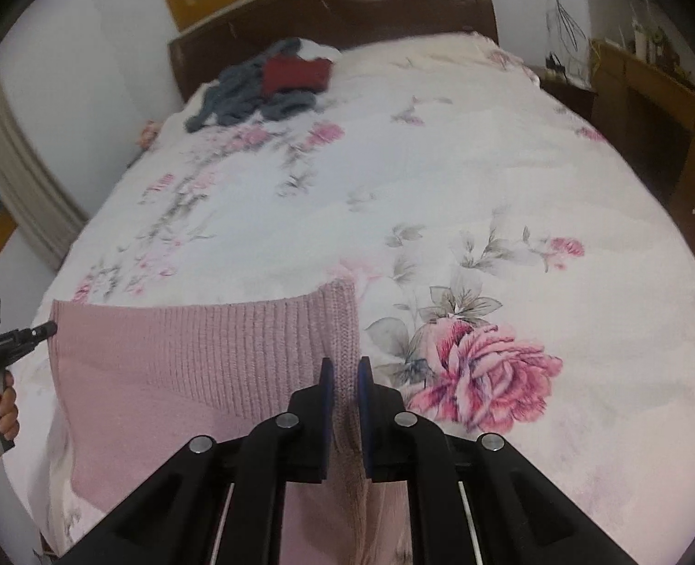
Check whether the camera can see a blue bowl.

no

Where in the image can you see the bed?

<482, 173>

